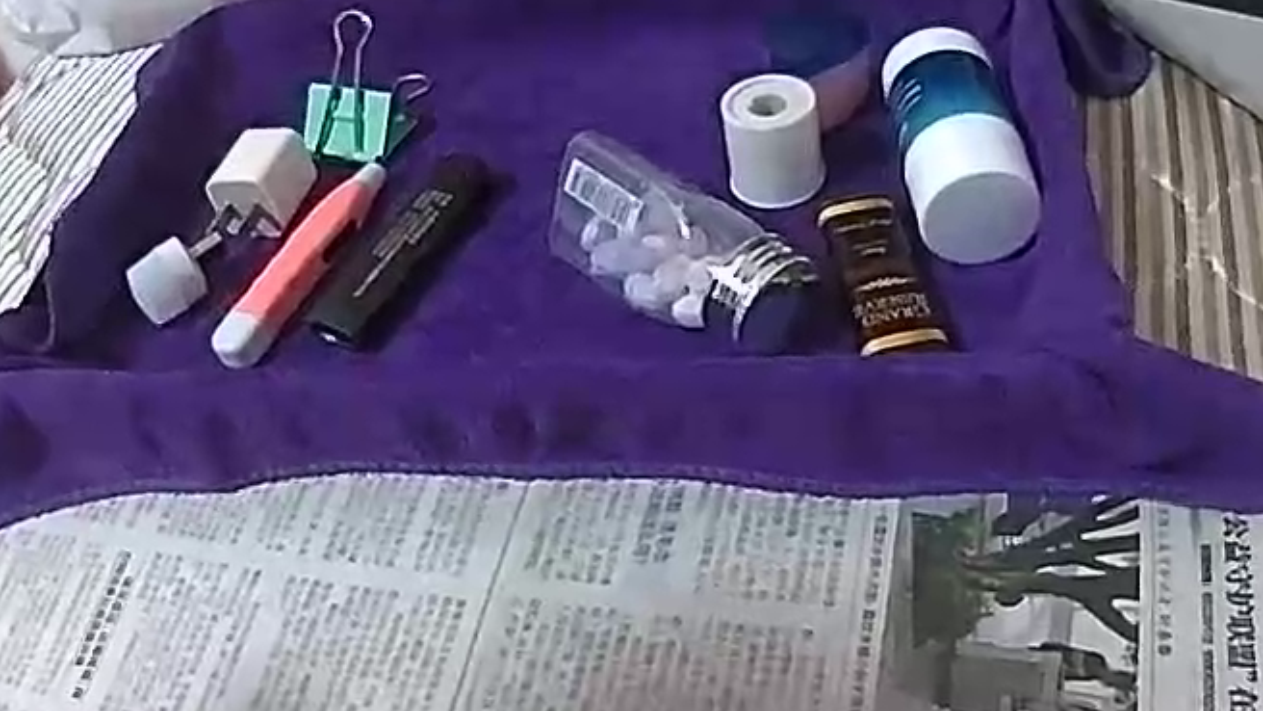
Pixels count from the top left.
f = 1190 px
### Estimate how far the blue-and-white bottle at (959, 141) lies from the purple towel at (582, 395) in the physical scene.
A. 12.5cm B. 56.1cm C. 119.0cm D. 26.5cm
A. 12.5cm

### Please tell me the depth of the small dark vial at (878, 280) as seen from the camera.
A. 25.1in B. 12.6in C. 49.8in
B. 12.6in

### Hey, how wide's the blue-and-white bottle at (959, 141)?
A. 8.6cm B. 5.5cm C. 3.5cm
C. 3.5cm

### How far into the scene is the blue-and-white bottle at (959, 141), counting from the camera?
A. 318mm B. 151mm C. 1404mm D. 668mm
A. 318mm

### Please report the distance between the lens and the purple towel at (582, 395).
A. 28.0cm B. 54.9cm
A. 28.0cm

